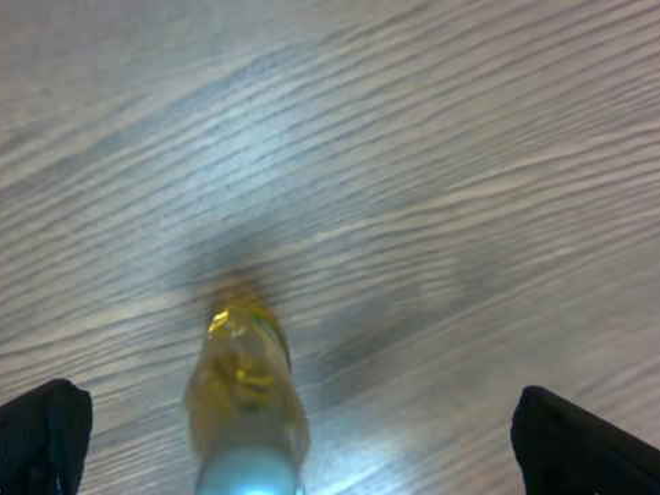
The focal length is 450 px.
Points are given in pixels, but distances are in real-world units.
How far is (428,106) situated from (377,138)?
0.041 m

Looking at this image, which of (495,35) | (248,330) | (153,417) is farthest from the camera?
(495,35)

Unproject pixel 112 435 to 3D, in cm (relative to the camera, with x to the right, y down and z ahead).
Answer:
(-14.0, 12.0, 27.5)

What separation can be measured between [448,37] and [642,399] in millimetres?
293

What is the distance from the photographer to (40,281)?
0.263 meters

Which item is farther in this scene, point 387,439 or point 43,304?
point 387,439

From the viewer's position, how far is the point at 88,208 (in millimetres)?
266

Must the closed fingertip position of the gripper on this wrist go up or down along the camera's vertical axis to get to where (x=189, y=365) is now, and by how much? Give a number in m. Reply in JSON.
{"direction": "down", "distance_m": 0.042}

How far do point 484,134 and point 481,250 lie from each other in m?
0.079

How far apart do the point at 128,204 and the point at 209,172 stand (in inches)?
2.13

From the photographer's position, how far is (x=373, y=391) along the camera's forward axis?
0.304 meters

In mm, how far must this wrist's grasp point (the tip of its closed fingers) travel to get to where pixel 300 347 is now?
202

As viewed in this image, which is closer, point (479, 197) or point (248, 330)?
point (248, 330)

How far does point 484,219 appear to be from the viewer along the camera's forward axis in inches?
12.28

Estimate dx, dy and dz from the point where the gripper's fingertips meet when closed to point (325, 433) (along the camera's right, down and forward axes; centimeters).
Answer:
(0.5, 9.1, 20.5)

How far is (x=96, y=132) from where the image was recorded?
0.265 metres

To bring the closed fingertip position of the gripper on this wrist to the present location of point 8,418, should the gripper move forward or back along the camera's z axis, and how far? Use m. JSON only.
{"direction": "back", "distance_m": 0.024}

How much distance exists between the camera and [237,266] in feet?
0.931

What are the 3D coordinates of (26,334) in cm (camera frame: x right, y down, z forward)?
(-18.9, 5.4, 26.3)

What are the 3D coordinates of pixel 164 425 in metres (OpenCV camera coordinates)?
(-0.107, 0.115, 0.280)

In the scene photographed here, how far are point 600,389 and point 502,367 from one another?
7.8cm

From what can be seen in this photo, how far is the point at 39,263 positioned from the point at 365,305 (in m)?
0.208

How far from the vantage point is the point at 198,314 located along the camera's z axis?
0.281 meters

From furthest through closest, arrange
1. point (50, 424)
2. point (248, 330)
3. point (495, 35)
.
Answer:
point (495, 35), point (248, 330), point (50, 424)

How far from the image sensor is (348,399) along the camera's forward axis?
0.301m

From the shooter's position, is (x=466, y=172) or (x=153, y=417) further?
(x=466, y=172)

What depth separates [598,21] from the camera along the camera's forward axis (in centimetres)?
31.9
